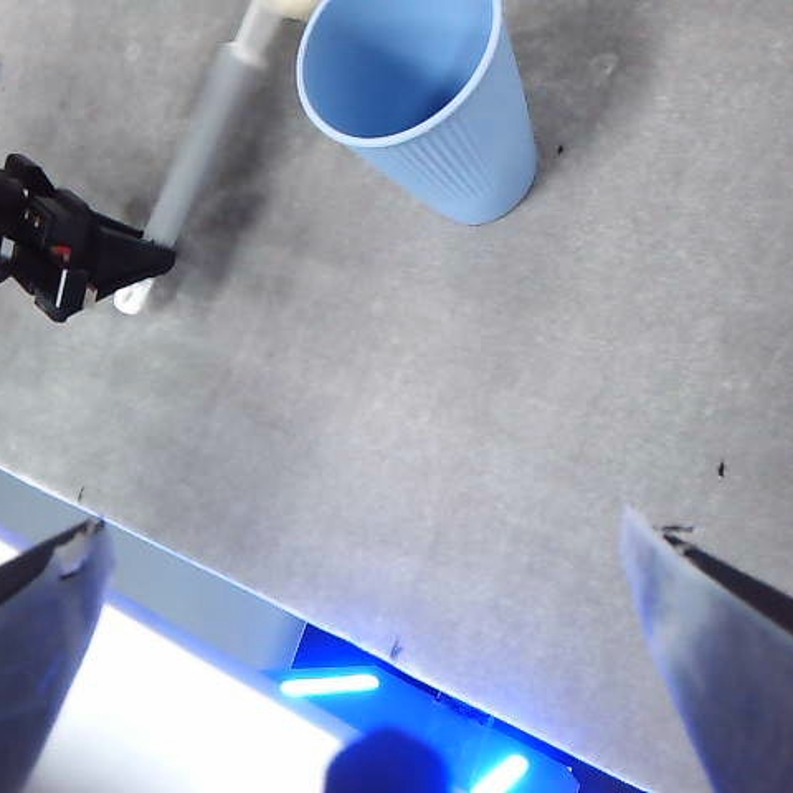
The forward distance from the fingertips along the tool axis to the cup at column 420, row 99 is 10.6 inches.
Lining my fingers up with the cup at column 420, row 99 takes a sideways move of 0.9 inches to the right.
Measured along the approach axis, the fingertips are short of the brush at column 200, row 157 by 14.0 inches.
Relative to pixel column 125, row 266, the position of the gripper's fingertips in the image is lower.
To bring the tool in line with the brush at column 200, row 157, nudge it left.
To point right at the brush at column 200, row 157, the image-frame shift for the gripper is up.
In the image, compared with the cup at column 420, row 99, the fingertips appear lower.
